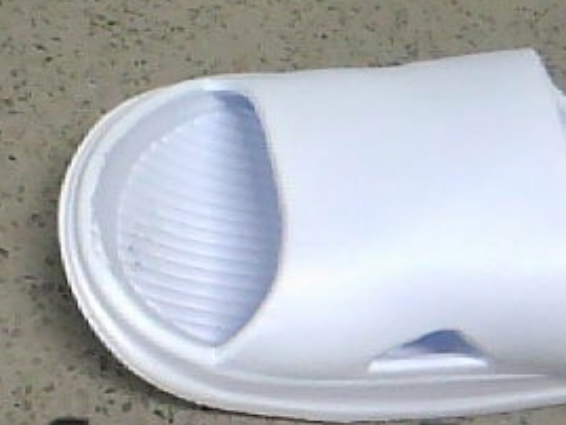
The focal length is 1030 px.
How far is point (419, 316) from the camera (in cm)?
23.8
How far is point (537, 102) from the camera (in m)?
0.266
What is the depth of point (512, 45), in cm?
35.7
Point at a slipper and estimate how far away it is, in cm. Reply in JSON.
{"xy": [417, 240], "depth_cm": 24.2}
